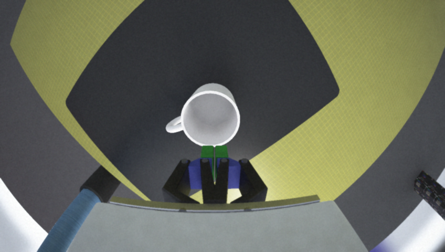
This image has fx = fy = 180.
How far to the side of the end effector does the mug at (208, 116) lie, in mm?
10 left
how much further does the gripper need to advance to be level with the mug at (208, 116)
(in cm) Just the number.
16.2
